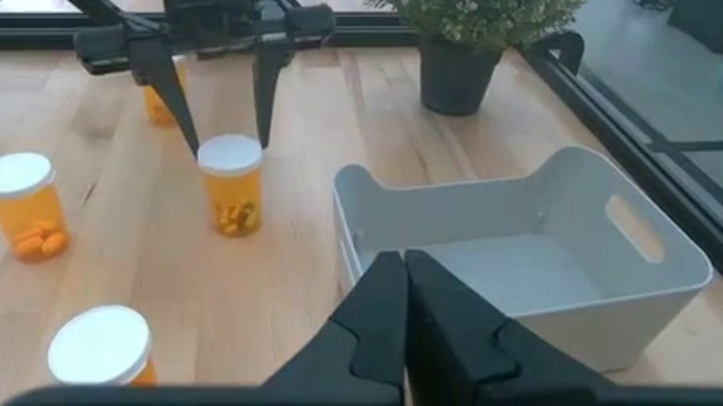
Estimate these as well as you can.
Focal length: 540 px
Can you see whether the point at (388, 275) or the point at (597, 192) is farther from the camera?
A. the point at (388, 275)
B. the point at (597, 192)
B
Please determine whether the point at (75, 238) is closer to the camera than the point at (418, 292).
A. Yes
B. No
B
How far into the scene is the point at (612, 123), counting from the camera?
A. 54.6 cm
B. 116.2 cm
A
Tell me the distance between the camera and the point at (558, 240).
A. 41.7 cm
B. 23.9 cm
A
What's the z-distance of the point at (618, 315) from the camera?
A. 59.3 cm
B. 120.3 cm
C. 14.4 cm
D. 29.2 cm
D
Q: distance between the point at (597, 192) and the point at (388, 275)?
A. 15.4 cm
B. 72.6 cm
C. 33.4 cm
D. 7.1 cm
C
